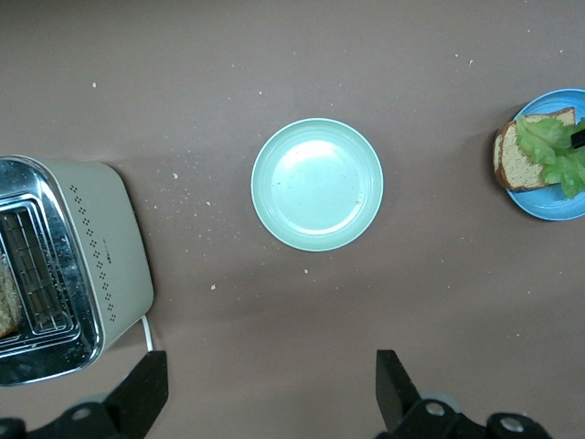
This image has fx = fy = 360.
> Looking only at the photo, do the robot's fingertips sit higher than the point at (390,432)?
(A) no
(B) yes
(B) yes
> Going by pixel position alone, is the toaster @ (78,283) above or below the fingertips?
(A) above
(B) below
(A) above
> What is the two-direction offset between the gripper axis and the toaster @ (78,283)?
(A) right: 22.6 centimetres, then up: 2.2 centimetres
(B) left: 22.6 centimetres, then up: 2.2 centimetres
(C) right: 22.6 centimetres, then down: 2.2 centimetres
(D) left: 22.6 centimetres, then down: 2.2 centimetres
(D) left: 22.6 centimetres, then down: 2.2 centimetres
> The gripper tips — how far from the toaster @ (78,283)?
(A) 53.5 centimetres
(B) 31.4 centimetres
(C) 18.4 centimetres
(B) 31.4 centimetres
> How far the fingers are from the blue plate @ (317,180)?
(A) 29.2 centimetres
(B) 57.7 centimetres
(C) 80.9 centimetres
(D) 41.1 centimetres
(D) 41.1 centimetres
